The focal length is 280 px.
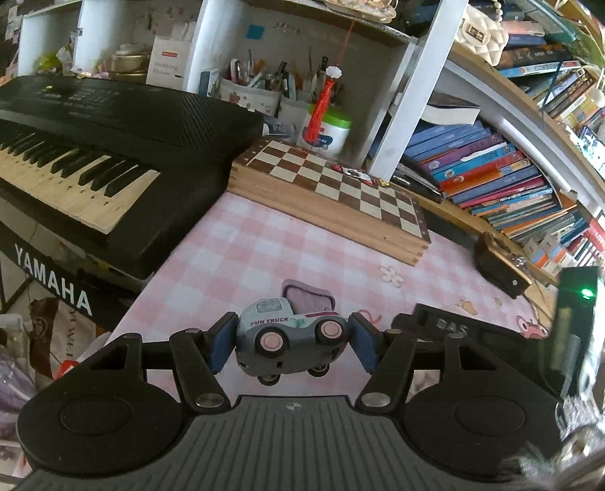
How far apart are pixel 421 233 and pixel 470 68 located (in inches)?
13.23

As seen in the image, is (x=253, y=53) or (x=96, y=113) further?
(x=253, y=53)

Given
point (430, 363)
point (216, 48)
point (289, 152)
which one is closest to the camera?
point (430, 363)

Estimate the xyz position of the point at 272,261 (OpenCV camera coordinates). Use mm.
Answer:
(-21, 11, 304)

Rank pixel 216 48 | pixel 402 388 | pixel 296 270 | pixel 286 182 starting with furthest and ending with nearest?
pixel 216 48
pixel 286 182
pixel 296 270
pixel 402 388

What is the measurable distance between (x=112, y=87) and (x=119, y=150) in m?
0.257

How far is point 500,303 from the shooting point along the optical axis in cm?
39.4

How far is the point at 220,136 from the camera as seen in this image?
38.4cm

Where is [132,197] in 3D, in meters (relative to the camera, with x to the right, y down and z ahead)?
(-0.183, -0.062, 0.283)

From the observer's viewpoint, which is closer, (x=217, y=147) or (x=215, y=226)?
(x=215, y=226)

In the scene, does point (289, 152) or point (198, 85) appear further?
point (198, 85)

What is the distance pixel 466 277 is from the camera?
417 mm

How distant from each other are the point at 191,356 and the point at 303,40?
74.6 centimetres

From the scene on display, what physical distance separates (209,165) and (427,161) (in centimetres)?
41.9

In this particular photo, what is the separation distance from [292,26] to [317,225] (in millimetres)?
569

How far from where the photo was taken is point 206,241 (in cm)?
29.6

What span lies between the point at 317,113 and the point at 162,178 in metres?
0.275

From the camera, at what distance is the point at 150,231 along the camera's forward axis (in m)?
0.261

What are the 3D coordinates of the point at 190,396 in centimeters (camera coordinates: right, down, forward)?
(-2.5, 3.6, 6.1)

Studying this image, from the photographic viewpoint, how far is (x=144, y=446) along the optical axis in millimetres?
41

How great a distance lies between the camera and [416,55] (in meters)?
0.337

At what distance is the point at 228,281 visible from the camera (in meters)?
0.266

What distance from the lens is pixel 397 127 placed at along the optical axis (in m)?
0.404
